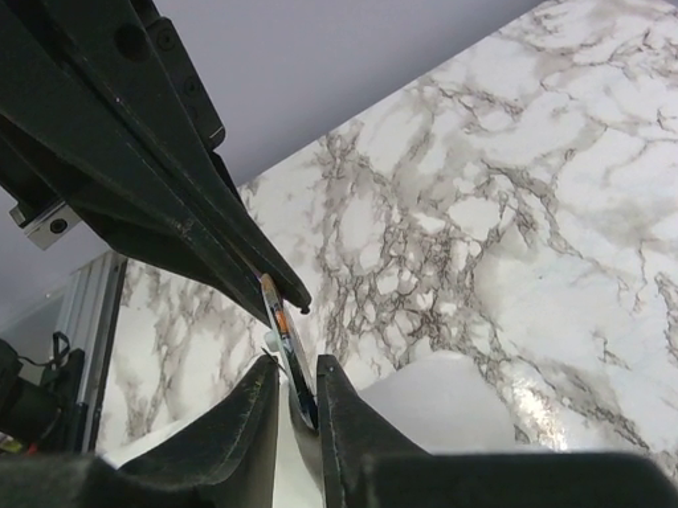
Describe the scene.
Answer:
Black gripper fingers reach in from the bottom of the view and meet another black gripper coming from the upper left, with a thin, shiny object between them. Behind them is a white and grey marble-patterned surface with a white object lying on it. A plain pale grey area and a metal rail are visible on the left.
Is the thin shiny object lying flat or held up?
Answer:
It is held up between the grippers.
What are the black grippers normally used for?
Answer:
Grasping and holding objects
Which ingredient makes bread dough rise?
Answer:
Yeast
